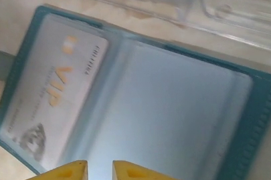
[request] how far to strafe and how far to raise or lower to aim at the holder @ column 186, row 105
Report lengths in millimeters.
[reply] 41 mm to the right / 4 mm up
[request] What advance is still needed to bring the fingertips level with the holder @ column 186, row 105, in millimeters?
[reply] 38 mm
